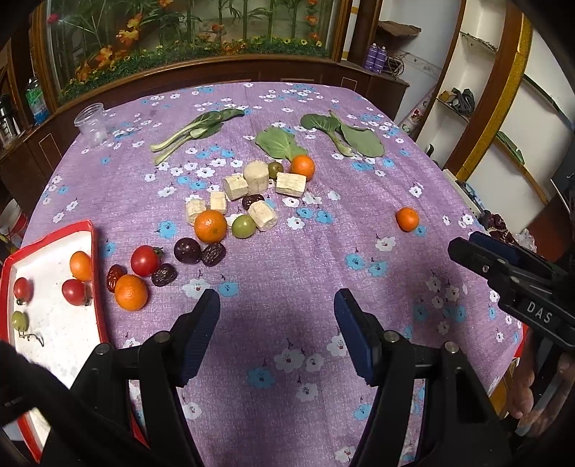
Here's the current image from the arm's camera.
Input: Horizontally in the photo, is the path from the red tomato at x=144, y=261 to the green grape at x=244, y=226 to the right or to the left?
Options: left | right
Output: right
Input: From the viewpoint of the camera, is the orange at x=130, y=292 to the right or left of the green grape?
Options: left | right
Output: left
Input: In terms of width, is the green grape smaller than 5.8 cm?
Options: Yes | No
Output: Yes
